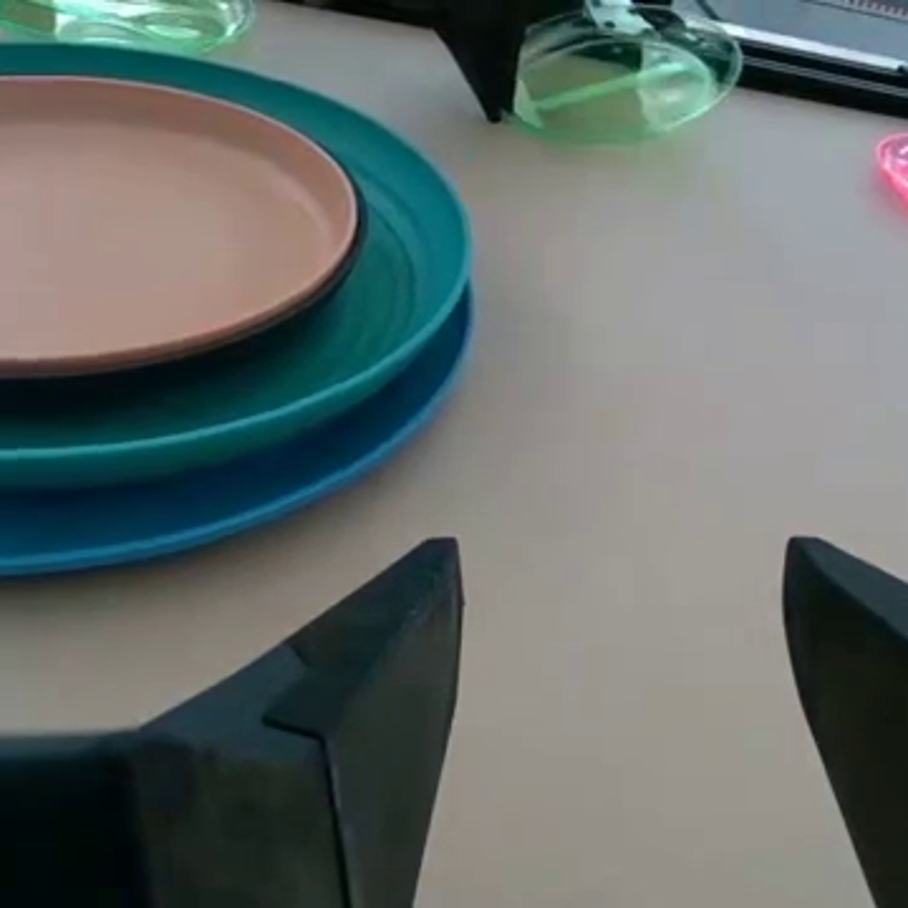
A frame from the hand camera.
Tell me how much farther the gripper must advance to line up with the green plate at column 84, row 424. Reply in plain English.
11.4 cm.

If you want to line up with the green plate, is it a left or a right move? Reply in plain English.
left

